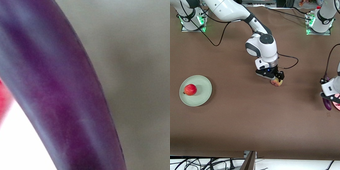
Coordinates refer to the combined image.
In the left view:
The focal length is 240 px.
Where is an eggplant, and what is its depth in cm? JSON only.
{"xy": [59, 104], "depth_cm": 10.3}
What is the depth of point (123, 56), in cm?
24.0
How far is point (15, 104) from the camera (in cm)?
25.7
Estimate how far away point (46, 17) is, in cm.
9.3
